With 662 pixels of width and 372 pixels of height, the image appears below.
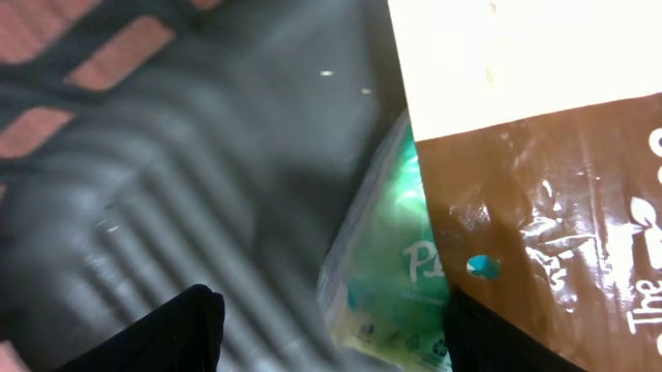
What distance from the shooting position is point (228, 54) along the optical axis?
0.106 m

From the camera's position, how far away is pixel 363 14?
0.107m

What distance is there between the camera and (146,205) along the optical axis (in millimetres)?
119

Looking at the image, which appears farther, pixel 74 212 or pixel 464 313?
pixel 74 212

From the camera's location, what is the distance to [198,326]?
0.086 meters

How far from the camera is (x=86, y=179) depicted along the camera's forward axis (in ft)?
0.374

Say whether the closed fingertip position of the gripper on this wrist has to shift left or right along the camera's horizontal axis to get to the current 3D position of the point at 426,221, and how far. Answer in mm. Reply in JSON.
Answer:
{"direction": "right", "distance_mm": 27}

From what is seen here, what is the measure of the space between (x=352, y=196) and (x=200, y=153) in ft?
0.180

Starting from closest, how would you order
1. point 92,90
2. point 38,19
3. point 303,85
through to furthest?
point 38,19 → point 92,90 → point 303,85

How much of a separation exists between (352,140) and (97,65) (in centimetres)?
7.4

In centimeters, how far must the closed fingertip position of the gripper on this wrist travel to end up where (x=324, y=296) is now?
2.3

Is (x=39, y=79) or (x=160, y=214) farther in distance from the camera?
(x=160, y=214)

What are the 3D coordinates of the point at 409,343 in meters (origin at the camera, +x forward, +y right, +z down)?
(0.094, 0.021, 0.044)

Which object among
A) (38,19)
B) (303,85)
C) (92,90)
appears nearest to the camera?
(38,19)

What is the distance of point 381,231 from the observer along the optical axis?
0.095 metres

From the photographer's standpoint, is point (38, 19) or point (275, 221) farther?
point (275, 221)

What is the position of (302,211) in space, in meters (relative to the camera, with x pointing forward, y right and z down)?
(0.118, -0.010, 0.008)

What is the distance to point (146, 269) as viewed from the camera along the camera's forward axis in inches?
4.82

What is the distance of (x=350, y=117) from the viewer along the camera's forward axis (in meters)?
0.113

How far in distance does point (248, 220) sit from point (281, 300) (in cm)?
3.2

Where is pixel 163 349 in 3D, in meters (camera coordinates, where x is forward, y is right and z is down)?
(0.070, -0.035, 0.034)

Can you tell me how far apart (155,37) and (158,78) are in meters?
0.016

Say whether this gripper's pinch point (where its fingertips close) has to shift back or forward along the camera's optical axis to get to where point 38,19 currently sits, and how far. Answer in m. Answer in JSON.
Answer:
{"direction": "back", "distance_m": 0.030}

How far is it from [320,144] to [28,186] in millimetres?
93

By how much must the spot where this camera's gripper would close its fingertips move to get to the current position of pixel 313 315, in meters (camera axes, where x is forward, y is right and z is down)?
(0.028, -0.006, 0.014)

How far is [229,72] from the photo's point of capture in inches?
4.30

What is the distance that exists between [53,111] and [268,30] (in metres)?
0.064
